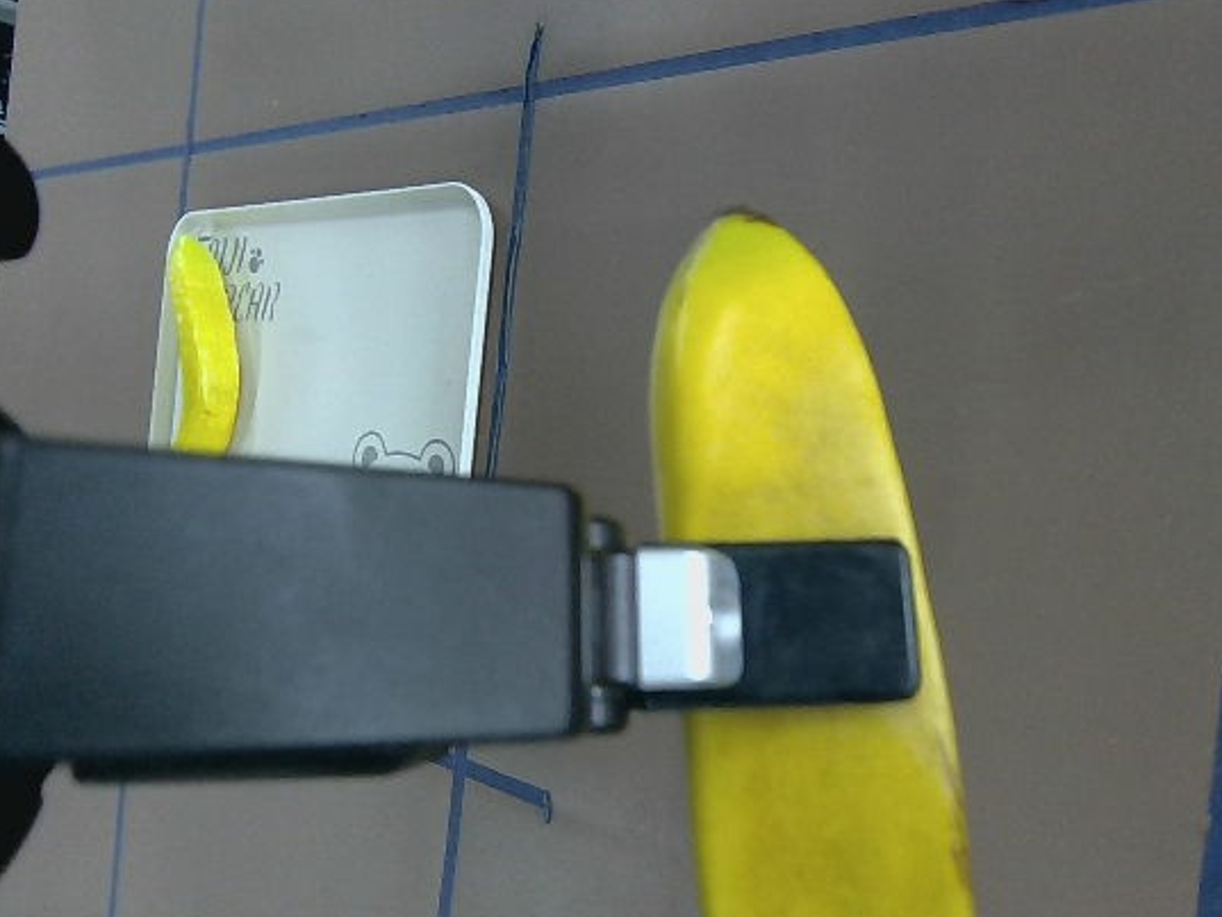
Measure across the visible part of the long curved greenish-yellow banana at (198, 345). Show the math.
Actual size ~ 4.0 cm
Edge pixels: (177, 346), (234, 344)
Size in pixels = sqrt((234 - 177)**2 + (346 - 344)**2) = 57 px
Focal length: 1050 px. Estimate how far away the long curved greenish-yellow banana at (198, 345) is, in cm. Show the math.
Depth = focal length * actual size / size in pixels = 1050 * 4.0 / 57 = 73.7 cm
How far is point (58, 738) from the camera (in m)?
0.104
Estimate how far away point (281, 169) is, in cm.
77.4
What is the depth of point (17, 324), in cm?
105.3
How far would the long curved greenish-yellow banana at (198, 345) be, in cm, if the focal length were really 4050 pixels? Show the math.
Depth = focal length * actual size / size in pixels = 4050 * 4.0 / 57 = 284.2 cm
